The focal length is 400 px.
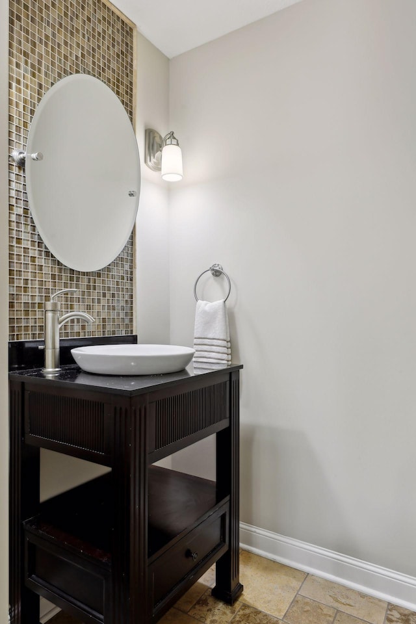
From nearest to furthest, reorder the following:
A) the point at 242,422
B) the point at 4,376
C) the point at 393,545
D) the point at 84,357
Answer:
the point at 4,376 → the point at 84,357 → the point at 393,545 → the point at 242,422

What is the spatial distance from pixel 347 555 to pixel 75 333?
1.42 m

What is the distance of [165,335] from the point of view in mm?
2107

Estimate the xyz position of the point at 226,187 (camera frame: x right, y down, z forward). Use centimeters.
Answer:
(9, -60, 194)

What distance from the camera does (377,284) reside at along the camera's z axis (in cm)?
157

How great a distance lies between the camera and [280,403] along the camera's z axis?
5.89 ft

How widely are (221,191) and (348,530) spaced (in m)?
1.59

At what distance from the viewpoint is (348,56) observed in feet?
5.32

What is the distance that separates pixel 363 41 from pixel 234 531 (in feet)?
6.48

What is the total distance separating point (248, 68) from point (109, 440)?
1740 mm

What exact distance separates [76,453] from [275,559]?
3.74ft

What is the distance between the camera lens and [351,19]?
1.61 meters

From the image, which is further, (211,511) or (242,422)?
(242,422)

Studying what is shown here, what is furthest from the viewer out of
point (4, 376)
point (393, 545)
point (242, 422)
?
point (242, 422)

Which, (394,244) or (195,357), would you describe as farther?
(195,357)

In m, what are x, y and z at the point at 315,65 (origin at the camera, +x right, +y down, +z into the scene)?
(0.46, -1.04, 1.70)

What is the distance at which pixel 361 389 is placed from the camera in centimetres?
160

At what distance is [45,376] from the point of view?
4.12ft

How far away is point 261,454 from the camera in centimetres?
184

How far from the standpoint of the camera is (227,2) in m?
1.75

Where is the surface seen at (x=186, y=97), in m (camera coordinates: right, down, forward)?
(-0.11, -1.11, 2.07)

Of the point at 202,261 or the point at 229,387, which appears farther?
the point at 202,261

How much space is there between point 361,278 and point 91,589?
4.59 feet
